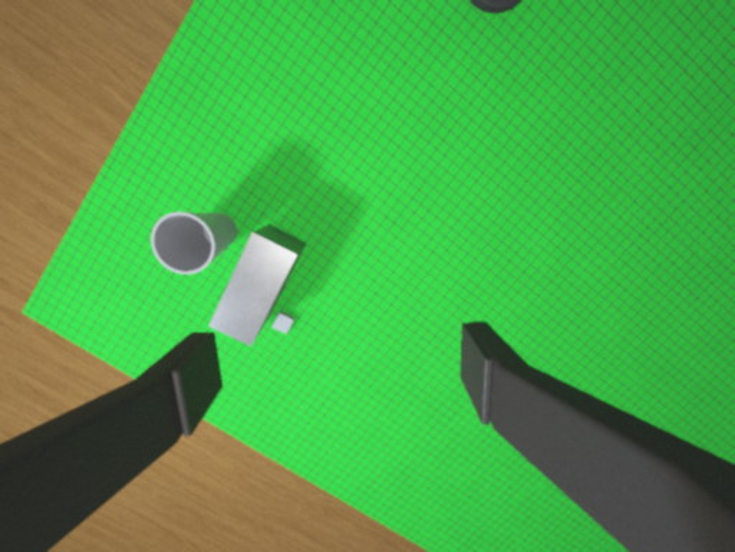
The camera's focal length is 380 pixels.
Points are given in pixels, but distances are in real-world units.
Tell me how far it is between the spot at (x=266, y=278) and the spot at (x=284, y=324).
11.3 cm.

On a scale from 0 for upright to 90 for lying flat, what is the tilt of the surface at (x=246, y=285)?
90°.

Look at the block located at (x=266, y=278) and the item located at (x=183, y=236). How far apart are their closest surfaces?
2.4 cm.

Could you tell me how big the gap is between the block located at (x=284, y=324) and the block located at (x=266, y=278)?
1.0 cm.

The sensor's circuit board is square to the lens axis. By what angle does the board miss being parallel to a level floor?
14°.

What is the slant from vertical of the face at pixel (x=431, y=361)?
90°.

